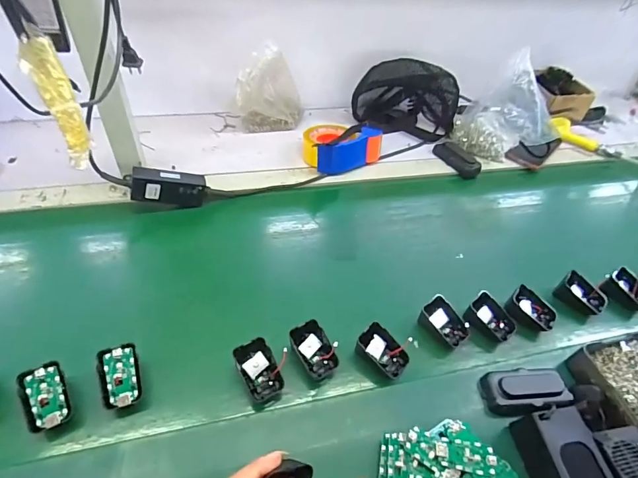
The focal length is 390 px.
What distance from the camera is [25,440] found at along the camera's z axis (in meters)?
0.42

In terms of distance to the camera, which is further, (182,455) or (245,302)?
(245,302)

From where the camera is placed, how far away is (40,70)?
215 millimetres

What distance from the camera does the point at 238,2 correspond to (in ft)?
2.85

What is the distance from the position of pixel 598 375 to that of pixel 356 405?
0.32 metres

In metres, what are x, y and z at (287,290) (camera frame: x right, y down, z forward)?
(-0.054, 0.089, 0.676)

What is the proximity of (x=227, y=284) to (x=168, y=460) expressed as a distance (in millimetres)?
314

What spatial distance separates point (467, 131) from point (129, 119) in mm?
695

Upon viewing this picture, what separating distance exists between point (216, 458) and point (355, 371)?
20.1cm

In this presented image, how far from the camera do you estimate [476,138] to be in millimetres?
861

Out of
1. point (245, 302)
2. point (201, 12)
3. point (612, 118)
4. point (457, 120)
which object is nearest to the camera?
point (245, 302)

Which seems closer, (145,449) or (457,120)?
(145,449)

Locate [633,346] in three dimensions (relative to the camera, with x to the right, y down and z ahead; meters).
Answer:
(0.424, 0.146, 0.530)

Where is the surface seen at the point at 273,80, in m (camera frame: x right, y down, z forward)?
(-0.097, -0.335, 0.833)

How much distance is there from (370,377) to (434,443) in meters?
0.11

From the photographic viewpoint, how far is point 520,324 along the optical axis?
58.0 cm

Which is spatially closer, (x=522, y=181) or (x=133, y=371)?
(x=133, y=371)

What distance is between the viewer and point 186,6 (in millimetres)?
818

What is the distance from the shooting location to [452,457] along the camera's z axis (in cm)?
43.8

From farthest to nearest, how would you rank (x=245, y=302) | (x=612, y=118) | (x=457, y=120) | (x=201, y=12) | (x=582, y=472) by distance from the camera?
1. (x=612, y=118)
2. (x=457, y=120)
3. (x=201, y=12)
4. (x=245, y=302)
5. (x=582, y=472)

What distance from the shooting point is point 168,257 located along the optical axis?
2.247 ft

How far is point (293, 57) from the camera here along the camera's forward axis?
995 mm

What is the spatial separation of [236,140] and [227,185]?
0.18 meters
